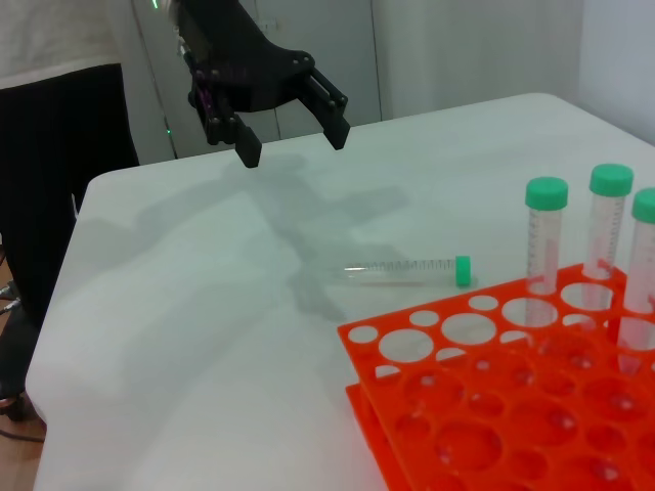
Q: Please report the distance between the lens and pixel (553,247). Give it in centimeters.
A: 33.8
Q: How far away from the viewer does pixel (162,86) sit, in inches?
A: 61.7
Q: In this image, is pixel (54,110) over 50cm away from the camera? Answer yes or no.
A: Yes
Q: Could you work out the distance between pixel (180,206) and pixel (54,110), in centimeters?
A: 48.3
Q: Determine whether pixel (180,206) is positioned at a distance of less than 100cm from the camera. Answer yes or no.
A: Yes
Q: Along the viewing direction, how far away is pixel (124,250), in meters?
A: 0.596
